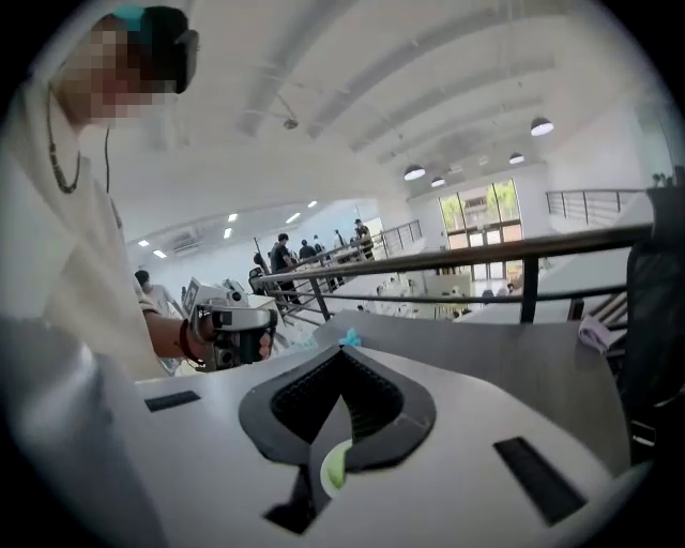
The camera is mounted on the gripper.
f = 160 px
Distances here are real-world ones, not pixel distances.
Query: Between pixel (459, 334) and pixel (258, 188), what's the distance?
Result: Just about 3.24 m.
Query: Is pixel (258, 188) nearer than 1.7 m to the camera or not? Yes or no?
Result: no
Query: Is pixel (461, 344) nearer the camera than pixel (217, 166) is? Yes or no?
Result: yes
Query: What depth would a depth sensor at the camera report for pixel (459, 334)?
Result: Looks like 0.47 m.
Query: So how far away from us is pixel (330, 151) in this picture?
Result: Pixel (330, 151) sits about 3.35 m away.
